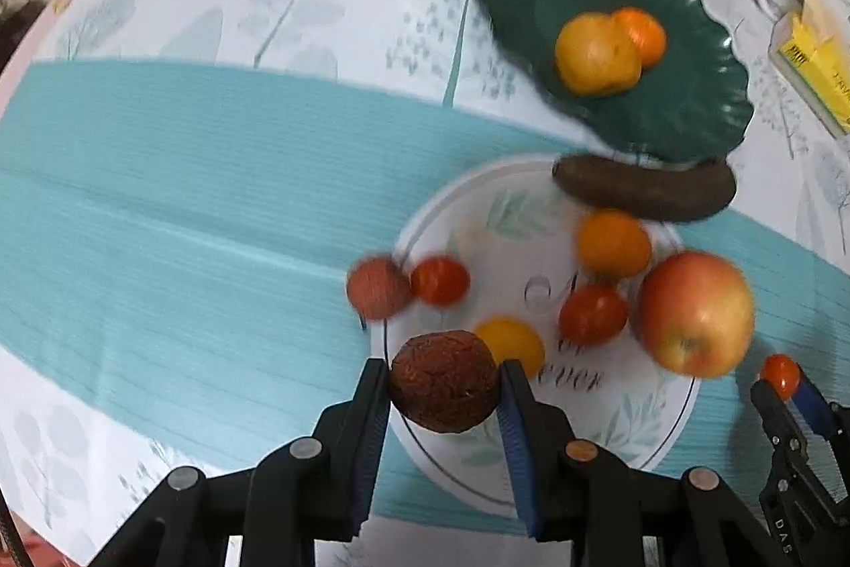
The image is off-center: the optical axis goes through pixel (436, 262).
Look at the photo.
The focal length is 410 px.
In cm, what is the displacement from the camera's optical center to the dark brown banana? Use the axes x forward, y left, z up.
[20.3, -11.4, 4.3]
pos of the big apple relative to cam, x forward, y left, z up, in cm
[16.2, -12.1, -2.1]
